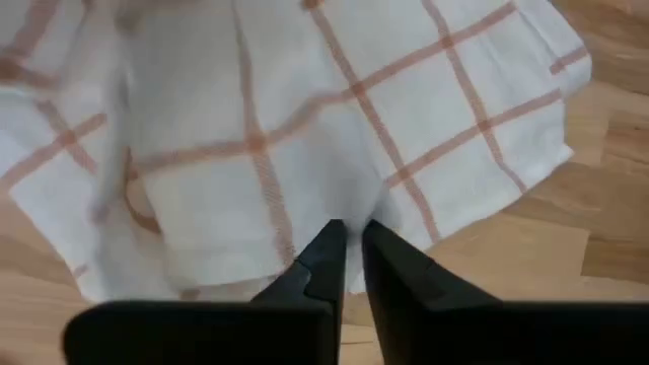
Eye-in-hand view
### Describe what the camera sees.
A white cloth with a reddish-brown check pattern lies on a light brown wooden surface. The black fingers of a gripper reach in from the bottom of the view, close to the edge of the cloth.

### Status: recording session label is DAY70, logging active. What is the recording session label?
The recording session label is DAY70.

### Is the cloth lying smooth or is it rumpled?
The cloth is rumpled, with folds and creases in it.

### Find the distance between the point at (231, 179) and the point at (454, 155). Measure in centimetres. No need to be exact. Write numbers in words.
Thirteen centimetres

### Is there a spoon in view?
No, there isn't one.

### Determine whether the towel at (303, 132) is located at a distance greater than 30 centimetres from the camera. Write 1 for yes and 0 for no.
0

